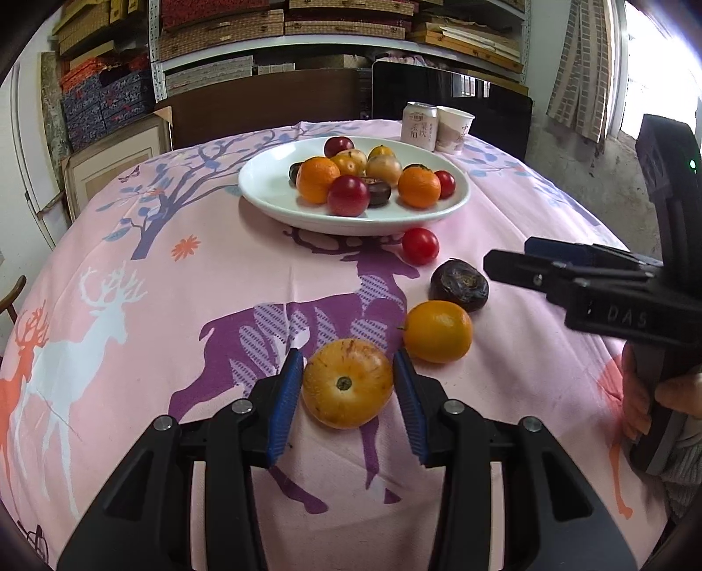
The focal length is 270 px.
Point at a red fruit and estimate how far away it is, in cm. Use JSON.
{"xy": [420, 246], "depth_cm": 20.3}
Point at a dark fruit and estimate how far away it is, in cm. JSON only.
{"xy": [459, 284], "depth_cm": 17.0}
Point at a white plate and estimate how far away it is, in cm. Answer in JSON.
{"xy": [272, 193], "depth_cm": 27.6}
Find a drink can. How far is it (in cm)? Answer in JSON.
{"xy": [419, 125], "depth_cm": 38.9}
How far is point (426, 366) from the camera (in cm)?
15.1
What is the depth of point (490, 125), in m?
1.064
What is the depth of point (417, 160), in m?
0.335
